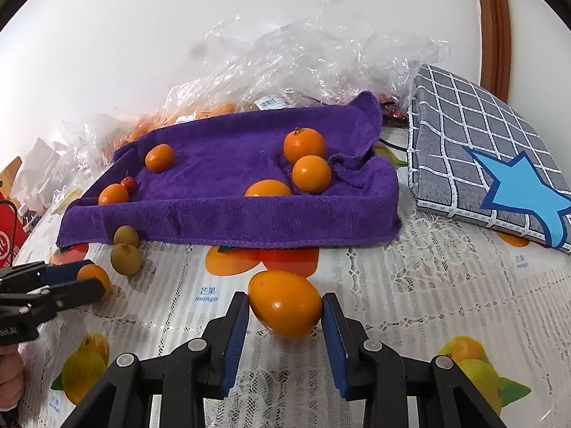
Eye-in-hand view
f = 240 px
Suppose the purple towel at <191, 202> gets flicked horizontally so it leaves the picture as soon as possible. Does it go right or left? Left.
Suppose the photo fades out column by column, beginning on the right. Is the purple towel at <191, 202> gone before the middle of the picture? No.
